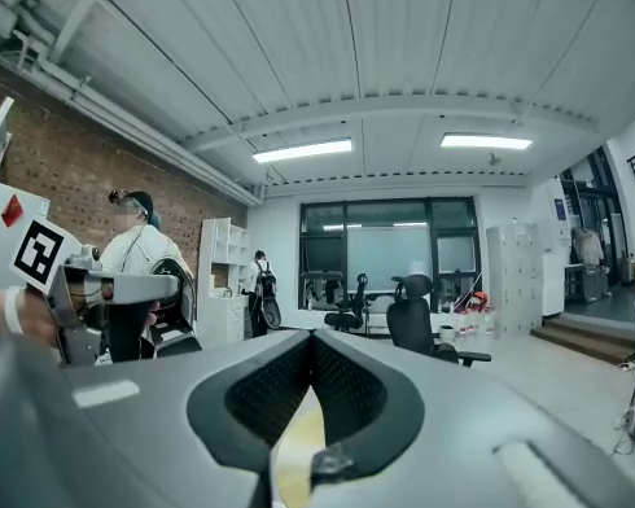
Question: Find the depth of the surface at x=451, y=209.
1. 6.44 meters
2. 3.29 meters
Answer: 2

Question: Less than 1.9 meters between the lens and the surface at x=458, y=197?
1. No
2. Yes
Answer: 1

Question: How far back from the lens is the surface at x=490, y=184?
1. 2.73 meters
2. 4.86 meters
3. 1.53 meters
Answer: 1

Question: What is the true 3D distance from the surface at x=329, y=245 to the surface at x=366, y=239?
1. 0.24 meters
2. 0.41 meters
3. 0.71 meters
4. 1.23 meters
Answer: 3

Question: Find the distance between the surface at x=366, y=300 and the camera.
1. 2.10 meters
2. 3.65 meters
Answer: 2

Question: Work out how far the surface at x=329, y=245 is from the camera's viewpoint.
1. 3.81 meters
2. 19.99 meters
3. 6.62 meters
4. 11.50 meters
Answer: 1

